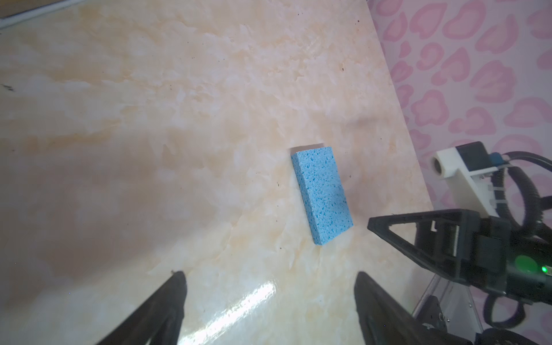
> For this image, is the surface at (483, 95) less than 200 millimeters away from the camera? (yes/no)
No
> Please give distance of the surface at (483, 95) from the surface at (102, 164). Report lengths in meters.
0.718 meters
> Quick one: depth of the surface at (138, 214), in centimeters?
16.2 centimeters
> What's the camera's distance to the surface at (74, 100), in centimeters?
15.5 centimeters
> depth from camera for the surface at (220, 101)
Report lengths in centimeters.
22.7 centimeters
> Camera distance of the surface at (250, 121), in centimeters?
24.5 centimeters
